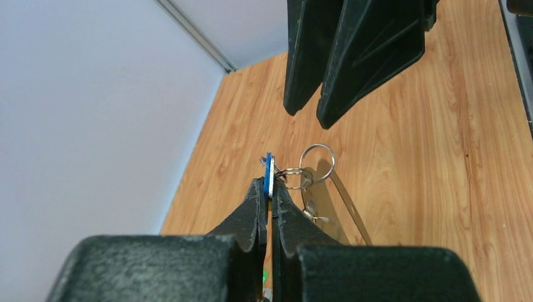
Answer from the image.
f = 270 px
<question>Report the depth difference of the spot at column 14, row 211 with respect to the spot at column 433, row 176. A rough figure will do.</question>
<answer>12 centimeters</answer>
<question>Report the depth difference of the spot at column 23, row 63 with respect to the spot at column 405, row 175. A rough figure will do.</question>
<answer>12 centimeters</answer>
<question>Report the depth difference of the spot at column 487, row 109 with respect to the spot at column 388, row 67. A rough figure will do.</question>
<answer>20 centimeters</answer>
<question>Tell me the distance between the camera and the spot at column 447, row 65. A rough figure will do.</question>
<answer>44 centimeters</answer>
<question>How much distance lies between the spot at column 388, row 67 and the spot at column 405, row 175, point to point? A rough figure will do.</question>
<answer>27 centimeters</answer>
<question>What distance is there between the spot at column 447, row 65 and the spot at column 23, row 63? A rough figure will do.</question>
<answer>77 centimeters</answer>
